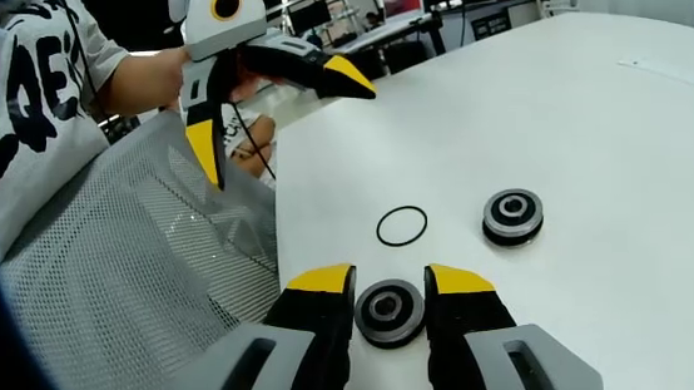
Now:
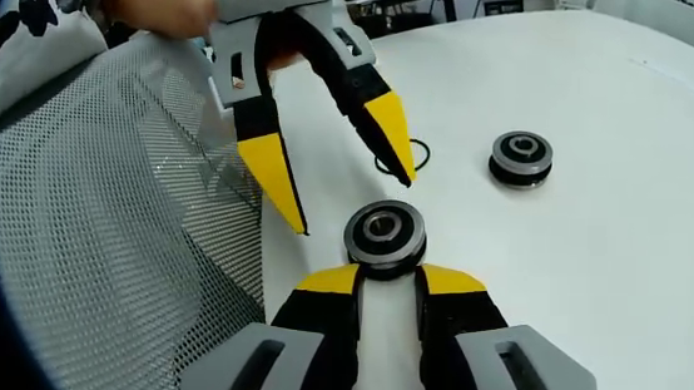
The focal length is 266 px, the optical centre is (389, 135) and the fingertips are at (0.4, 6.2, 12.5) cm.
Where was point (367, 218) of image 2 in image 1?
[372, 299]
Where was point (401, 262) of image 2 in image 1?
[404, 335]
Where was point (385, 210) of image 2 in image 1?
[387, 290]
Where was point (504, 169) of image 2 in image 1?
[496, 234]
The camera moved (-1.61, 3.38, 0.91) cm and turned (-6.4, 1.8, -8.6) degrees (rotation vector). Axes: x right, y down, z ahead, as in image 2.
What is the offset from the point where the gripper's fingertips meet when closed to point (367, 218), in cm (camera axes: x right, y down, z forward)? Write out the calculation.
Match in image 1: (372, 299)
Lens distortion: too large to triangulate
Depth ≈ 13.3 cm
Right of the camera = (x - centre x) * depth / focal length = (367 - 389) * 13.3 / 266 = -1.1 cm
Down from the camera = (y - centre y) * depth / focal length = (218 - 135) * 13.3 / 266 = 4.2 cm
From the fingertips = (right, down, depth) - fingertips = (-1.1, 4.2, 13.3) - (0.4, 6.2, 12.5) = (-1.5, -2.0, 0.8) cm
Between the fingers? no
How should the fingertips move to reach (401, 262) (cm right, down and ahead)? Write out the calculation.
Match in image 1: (404, 335)
Lens distortion: too large to triangulate
Depth ≈ 11.3 cm
Right of the camera ≈ 0.6 cm
Down from the camera ≈ 5.9 cm
From the fingertips = (right, down, depth) - fingertips = (0.6, 5.9, 11.3) - (0.4, 6.2, 12.5) = (0.2, -0.3, -1.2) cm
Between the fingers? yes
